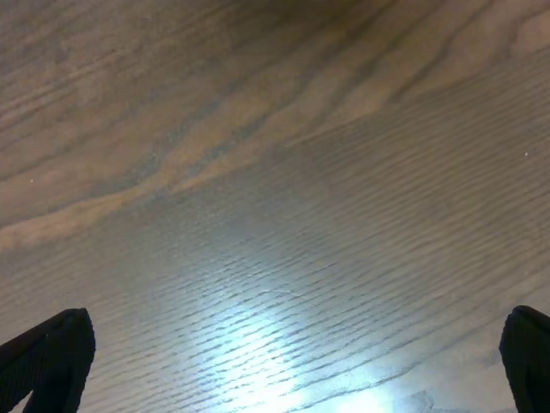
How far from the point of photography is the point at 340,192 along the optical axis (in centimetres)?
22.7

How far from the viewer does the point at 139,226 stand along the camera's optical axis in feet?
0.791

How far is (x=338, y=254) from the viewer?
9.15 inches

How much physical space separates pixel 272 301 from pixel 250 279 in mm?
20

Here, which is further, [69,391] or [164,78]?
[164,78]

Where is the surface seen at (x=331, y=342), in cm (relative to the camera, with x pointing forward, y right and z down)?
(24.1, 3.7, 8.9)

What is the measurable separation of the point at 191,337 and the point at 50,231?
0.371 ft

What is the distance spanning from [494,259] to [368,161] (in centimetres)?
10.2

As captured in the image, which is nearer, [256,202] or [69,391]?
[69,391]

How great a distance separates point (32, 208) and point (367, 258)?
21.4 cm

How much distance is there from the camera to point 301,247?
9.21 inches

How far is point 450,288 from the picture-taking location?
0.752 ft

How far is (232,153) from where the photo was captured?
0.230 meters

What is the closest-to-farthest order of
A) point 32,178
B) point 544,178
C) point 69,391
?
point 69,391 < point 544,178 < point 32,178

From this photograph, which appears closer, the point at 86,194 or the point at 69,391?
the point at 69,391

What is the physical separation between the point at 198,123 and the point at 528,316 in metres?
0.199

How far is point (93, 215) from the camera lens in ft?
0.796

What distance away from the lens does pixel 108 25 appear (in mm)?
226

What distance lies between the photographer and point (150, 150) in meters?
0.234

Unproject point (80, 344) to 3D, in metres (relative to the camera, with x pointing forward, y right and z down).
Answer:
(0.088, -0.044, 0.032)

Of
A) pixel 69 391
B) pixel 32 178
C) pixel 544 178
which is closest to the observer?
pixel 69 391

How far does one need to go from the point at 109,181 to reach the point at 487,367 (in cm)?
27.1

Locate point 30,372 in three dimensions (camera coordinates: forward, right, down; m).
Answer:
(0.071, -0.045, 0.030)
